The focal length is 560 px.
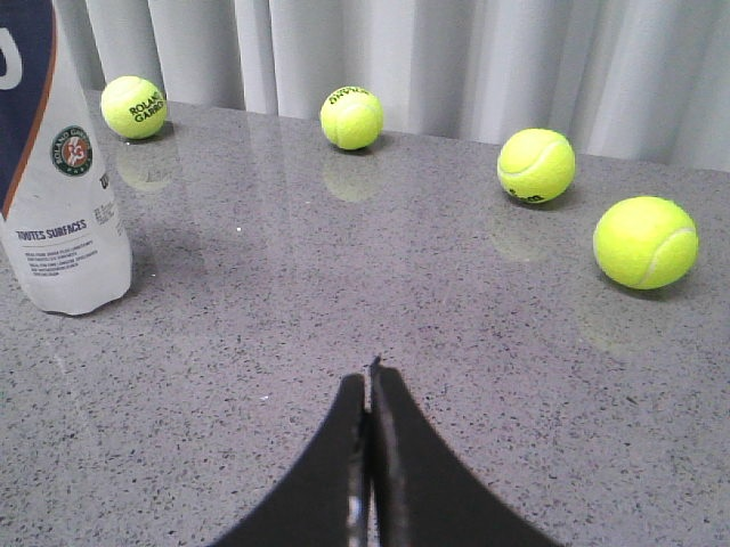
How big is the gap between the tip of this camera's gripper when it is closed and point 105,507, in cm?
21.8

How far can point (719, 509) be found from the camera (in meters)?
0.273

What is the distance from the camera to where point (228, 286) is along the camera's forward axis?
1.368ft

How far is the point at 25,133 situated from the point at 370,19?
16.71 inches

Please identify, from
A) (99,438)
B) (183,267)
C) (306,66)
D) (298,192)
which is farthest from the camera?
(306,66)

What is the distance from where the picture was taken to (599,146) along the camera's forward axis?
2.057 ft

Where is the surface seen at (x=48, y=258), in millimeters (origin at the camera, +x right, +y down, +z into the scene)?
(-197, -1, 358)

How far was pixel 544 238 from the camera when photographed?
1.562 ft

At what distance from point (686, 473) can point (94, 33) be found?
0.828m

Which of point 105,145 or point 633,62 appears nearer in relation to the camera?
point 633,62

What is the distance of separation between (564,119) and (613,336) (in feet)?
1.138

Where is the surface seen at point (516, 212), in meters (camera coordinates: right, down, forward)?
(0.141, -0.044, 0.513)

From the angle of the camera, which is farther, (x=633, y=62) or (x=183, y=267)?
(x=633, y=62)

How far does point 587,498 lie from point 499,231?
0.823ft

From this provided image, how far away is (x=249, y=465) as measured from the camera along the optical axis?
0.291 m

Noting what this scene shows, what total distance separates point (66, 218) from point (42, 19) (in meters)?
0.115

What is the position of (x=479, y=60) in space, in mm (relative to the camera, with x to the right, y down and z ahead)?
(132, -222, 628)

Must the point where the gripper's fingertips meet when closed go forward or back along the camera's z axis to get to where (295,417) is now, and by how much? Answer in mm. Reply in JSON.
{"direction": "forward", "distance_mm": 200}

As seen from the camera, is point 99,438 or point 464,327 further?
point 464,327

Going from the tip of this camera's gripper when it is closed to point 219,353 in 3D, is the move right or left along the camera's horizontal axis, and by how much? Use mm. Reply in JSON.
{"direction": "left", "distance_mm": 93}

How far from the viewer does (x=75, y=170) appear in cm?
34.0

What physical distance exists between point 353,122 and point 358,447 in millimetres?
529

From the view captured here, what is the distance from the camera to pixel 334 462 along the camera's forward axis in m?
0.080

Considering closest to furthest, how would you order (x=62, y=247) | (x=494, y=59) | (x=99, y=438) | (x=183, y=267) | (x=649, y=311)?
1. (x=99, y=438)
2. (x=62, y=247)
3. (x=649, y=311)
4. (x=183, y=267)
5. (x=494, y=59)

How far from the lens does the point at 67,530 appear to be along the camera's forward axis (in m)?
0.263

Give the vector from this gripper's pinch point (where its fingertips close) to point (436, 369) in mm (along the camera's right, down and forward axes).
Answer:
(43, 36, 232)

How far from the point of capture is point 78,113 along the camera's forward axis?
33.0cm
